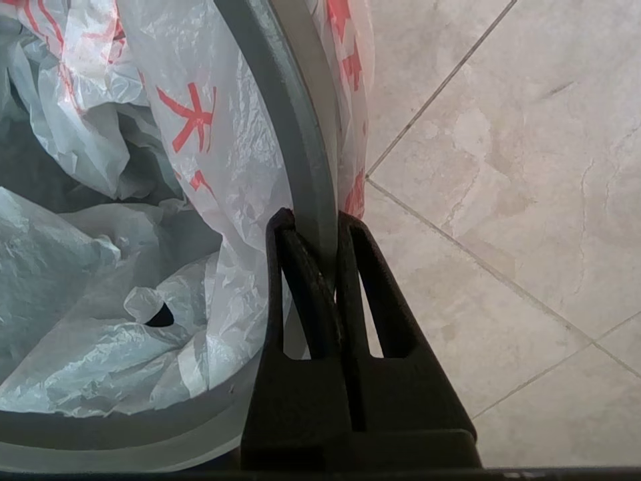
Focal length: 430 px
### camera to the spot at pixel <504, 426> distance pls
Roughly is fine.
Looks like 54 cm.

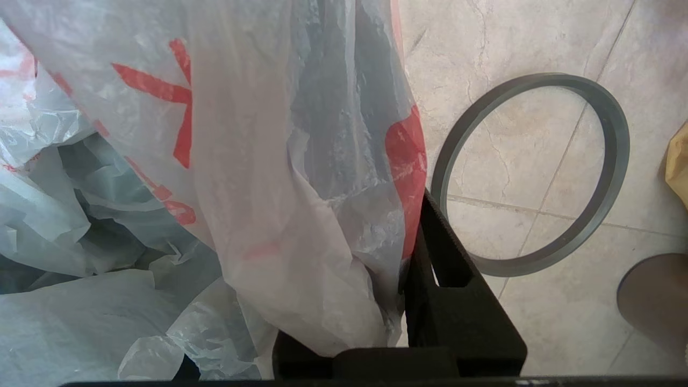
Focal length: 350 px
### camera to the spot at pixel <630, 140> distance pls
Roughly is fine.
Looks like 43 cm.

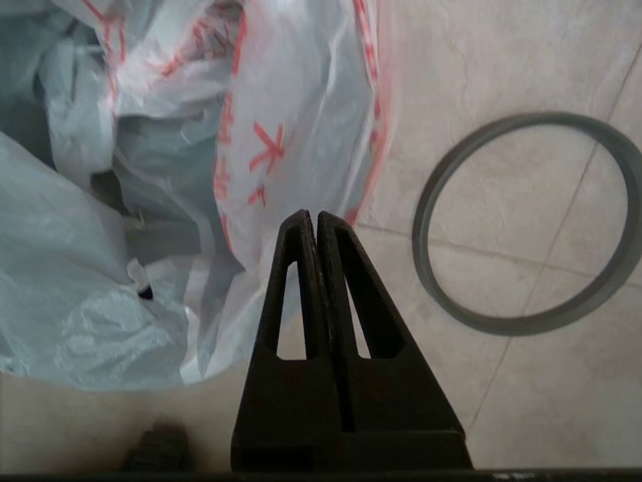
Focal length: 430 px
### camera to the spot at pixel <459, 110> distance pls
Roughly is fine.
Looks like 44 cm.

